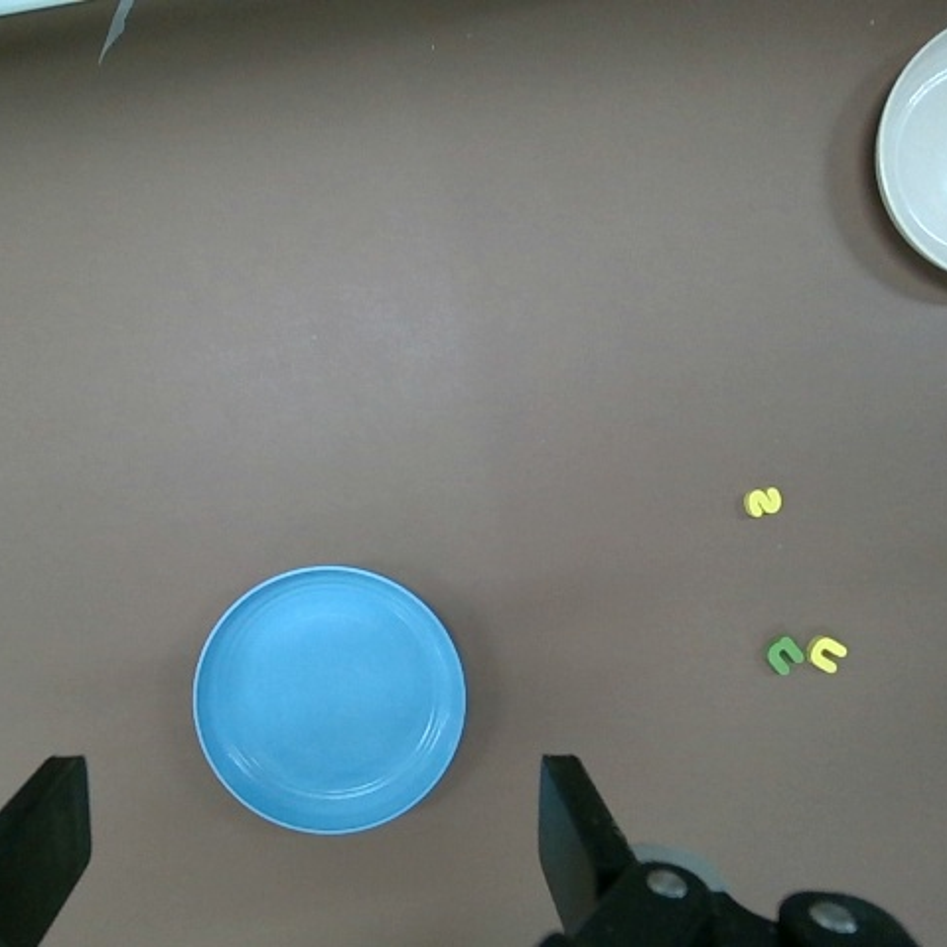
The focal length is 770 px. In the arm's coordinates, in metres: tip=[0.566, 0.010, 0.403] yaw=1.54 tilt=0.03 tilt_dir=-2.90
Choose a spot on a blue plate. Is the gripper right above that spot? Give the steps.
Blue plate: pixel (330, 675)
Where the gripper would land: (357, 534)
Gap right in the picture ≈ -0.023 m
Gap up in the picture ≈ -0.105 m
Picture right, in the arm's axes = (cos(yaw), sin(yaw)) = (cos(1.54), sin(1.54)) = (0.031, 1.000)
Picture up, in the arm's axes = (-sin(yaw), cos(yaw)) = (-1.000, 0.031)
Move = gap right × picture right + gap up × picture up = -0.023 × (0.031, 1.000) + (-0.105) × (-1.000, 0.031) = (0.104, -0.026) m
New position = tip + move = (0.566, 0.010) + (0.104, -0.026) = (0.670, -0.016) m
Length of the move = √(0.104² + (-0.026)²) = 0.107 m
Lined up (within 0.02 m)? 0.107 ≥ 0.02, so no
